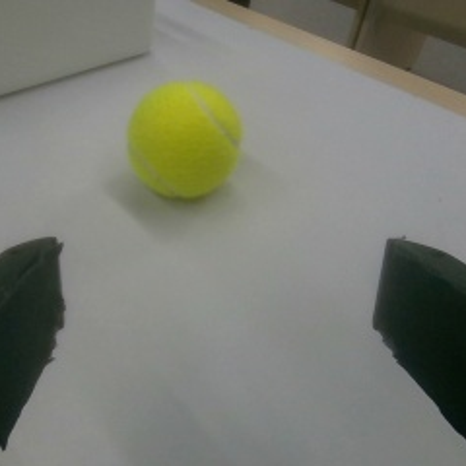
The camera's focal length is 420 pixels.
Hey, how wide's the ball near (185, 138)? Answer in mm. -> 62 millimeters.
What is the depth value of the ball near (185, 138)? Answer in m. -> 0.218 meters.
